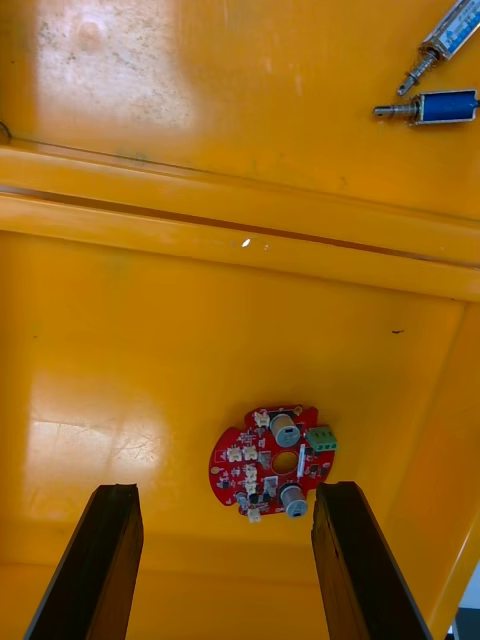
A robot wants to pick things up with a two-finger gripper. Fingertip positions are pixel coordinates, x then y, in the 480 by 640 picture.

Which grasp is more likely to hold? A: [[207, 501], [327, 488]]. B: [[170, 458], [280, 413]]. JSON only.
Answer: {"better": "A", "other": "finger_hits_object"}

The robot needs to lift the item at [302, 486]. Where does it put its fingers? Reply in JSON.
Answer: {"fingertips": [[197, 480], [312, 492]]}

